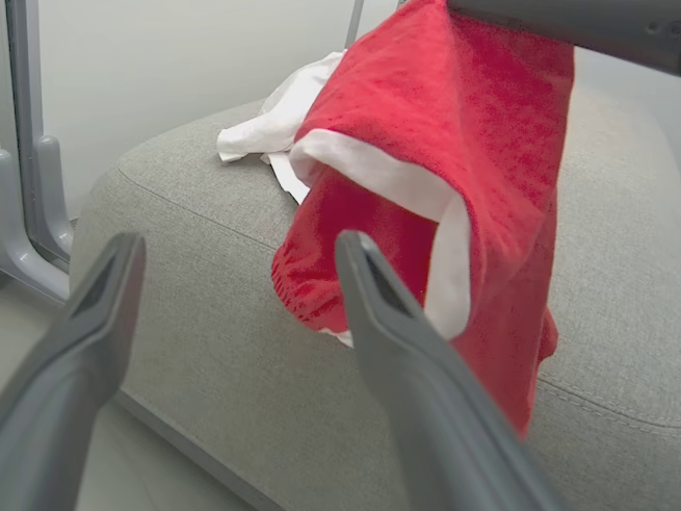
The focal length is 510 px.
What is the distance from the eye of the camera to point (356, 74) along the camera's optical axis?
0.187m

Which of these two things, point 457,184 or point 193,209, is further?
point 193,209

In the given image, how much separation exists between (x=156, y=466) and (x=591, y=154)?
2.020 ft

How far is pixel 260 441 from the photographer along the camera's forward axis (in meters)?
0.432

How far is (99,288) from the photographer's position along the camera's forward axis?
84mm

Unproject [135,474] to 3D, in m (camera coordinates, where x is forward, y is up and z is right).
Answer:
(0.567, -0.249, -0.231)

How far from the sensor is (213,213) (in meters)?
0.412

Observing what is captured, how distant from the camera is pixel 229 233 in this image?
0.402 m

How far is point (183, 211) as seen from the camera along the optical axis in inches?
16.40

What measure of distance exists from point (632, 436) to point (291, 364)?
8.38 inches

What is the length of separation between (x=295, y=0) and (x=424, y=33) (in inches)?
41.76

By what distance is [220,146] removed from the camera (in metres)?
0.440

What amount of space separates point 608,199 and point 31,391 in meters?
0.549

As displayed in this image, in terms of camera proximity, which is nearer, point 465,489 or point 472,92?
point 465,489

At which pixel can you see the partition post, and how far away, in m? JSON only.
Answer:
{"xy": [12, 60], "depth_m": 0.584}

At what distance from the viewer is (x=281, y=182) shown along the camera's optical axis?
1.407 ft

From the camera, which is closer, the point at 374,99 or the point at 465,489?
the point at 465,489

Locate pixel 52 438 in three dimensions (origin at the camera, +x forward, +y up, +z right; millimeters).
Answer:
(62, -24, -37)
